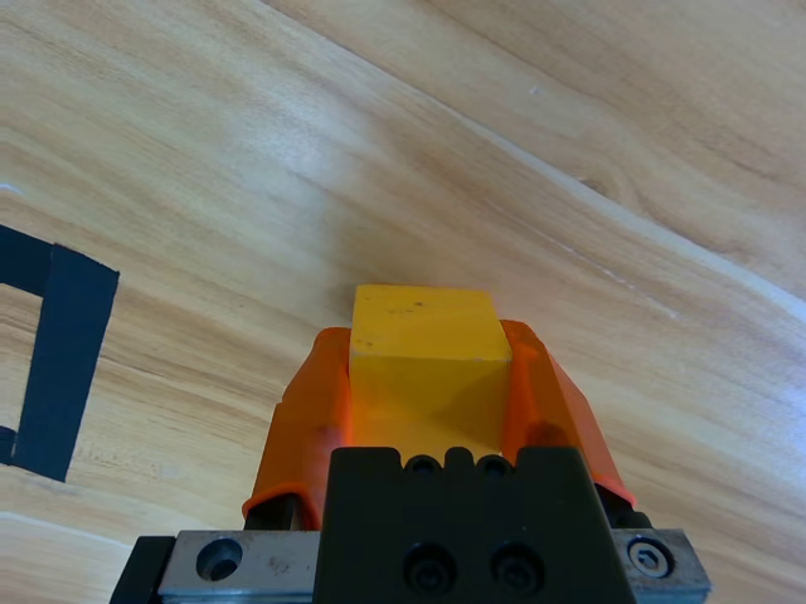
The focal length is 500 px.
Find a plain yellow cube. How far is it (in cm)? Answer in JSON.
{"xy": [430, 346], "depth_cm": 12.3}
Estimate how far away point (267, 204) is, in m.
0.142
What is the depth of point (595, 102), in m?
0.131
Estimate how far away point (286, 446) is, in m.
0.098
